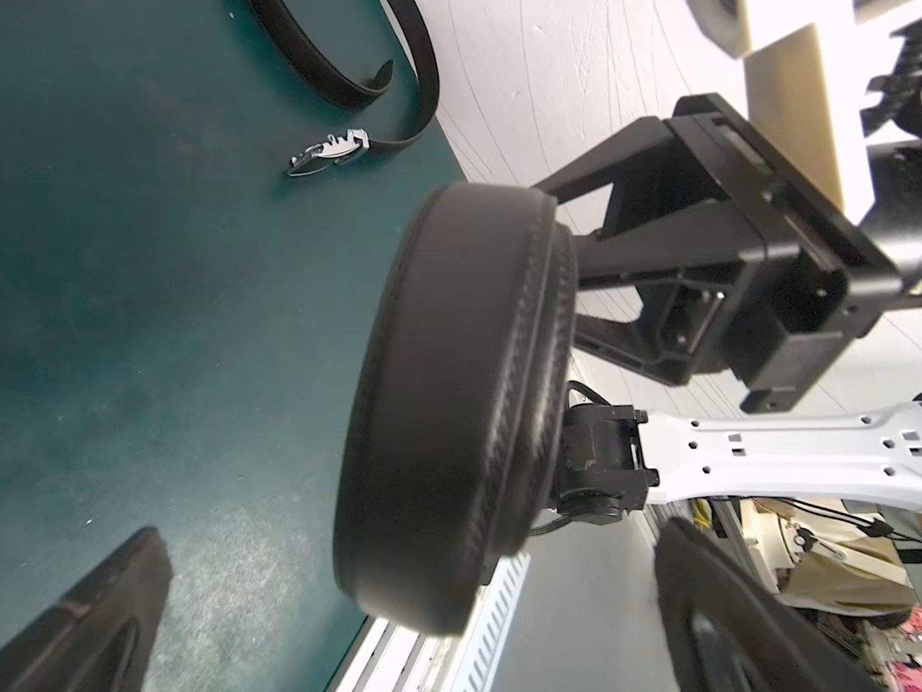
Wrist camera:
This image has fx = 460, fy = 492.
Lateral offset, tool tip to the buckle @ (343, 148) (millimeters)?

left 45 mm

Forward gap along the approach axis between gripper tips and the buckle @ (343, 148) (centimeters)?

35.3 cm

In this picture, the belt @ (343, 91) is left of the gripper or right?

left

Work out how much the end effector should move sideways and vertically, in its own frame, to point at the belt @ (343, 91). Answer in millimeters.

left 51 mm / up 53 mm

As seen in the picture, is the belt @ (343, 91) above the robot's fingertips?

yes

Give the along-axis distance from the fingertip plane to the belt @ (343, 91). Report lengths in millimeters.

431 mm

